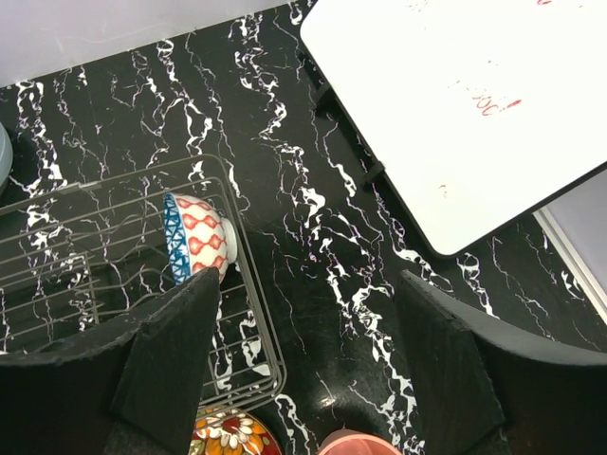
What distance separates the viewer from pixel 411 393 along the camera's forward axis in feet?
1.340

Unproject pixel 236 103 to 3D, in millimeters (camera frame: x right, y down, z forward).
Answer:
(-104, -189, 546)

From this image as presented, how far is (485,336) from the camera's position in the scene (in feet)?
0.261

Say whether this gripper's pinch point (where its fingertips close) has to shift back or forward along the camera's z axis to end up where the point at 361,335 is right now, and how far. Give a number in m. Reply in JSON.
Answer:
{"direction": "forward", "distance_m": 0.282}

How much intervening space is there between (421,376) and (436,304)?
0.088 ft

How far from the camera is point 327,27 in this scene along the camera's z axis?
525mm

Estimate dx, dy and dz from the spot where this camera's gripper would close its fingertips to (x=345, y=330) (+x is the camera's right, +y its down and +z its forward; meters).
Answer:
(0.046, 0.096, 0.283)

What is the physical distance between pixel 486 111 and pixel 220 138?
340 mm

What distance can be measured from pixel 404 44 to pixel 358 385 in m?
0.405

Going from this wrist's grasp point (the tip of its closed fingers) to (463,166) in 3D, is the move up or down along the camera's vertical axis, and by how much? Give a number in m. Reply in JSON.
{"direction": "up", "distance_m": 0.091}

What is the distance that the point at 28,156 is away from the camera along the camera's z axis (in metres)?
0.517

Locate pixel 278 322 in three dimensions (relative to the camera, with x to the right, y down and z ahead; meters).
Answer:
(-0.034, 0.107, 0.436)

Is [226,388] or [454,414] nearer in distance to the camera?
[454,414]

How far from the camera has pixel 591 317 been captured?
1.431 ft

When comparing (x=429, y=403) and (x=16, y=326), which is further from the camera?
(x=16, y=326)

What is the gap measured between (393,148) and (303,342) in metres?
0.260

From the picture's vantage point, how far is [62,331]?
1.422ft

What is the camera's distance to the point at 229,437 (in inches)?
15.26

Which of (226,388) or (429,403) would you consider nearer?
(429,403)

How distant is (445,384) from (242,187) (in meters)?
0.434

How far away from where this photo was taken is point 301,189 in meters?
0.497

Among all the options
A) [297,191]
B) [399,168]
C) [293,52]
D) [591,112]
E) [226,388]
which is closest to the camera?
[591,112]

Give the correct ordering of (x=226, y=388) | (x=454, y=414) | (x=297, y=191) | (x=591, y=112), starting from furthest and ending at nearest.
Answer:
(x=297, y=191), (x=226, y=388), (x=591, y=112), (x=454, y=414)

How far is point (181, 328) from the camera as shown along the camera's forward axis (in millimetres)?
108

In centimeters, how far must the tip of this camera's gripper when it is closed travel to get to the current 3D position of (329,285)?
30.7

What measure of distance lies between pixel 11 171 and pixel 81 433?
59.1 centimetres

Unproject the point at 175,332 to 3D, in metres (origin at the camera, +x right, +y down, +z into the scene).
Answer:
(-0.037, 0.028, 0.103)
